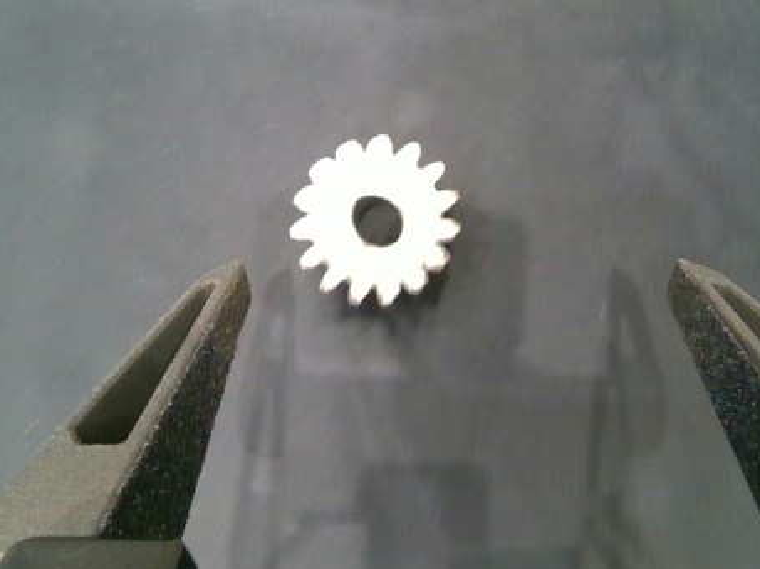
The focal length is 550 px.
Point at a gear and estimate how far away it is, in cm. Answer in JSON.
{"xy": [376, 175], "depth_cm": 13.9}
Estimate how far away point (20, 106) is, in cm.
16.3
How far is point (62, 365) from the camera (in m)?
0.170
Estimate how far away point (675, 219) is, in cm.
16.3
